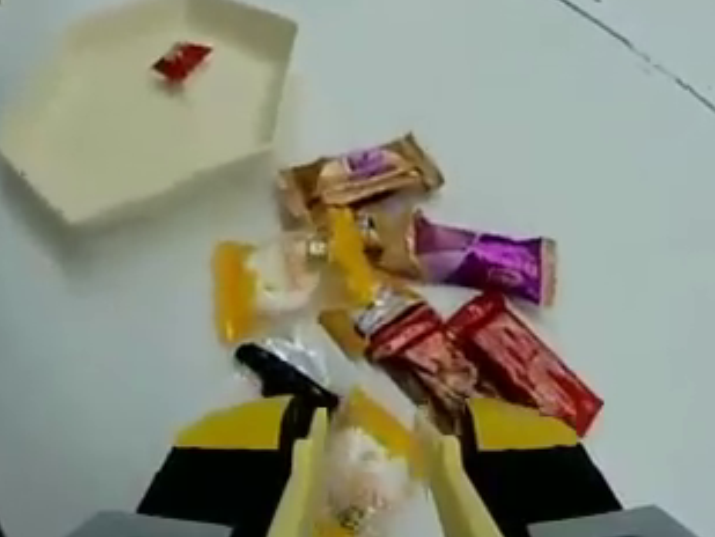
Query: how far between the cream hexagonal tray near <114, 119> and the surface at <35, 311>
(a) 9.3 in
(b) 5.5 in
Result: (b)
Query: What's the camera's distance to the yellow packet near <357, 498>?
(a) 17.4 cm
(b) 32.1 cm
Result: (a)
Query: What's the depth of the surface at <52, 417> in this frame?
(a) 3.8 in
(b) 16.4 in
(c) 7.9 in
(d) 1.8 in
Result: (c)
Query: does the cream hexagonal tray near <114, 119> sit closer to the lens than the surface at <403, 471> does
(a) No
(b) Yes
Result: (a)
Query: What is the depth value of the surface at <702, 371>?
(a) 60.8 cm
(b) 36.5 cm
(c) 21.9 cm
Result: (c)
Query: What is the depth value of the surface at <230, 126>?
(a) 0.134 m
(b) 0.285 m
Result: (b)
